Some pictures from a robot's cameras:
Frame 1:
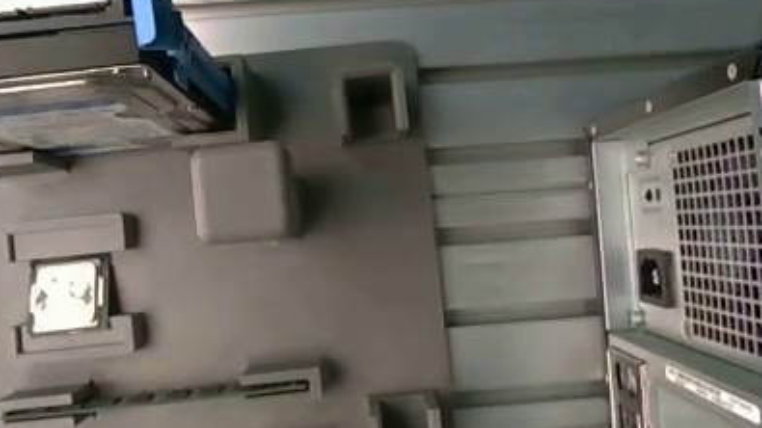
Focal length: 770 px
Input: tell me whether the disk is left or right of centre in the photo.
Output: Left.
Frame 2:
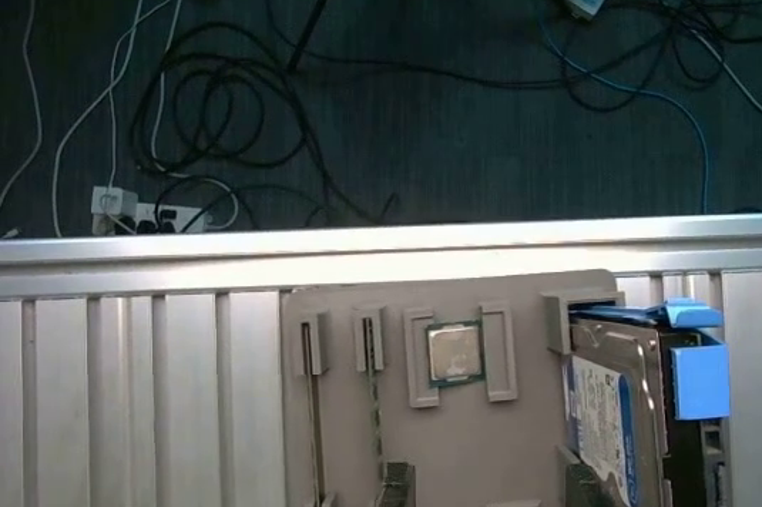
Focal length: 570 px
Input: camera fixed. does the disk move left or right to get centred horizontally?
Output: Left.
